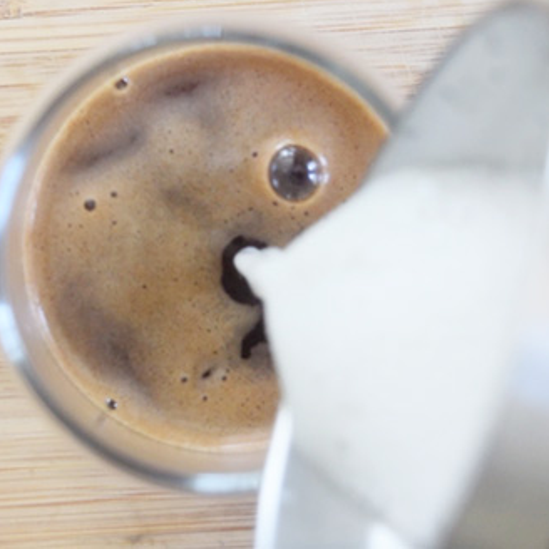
the glass cup depth:
11 inches.
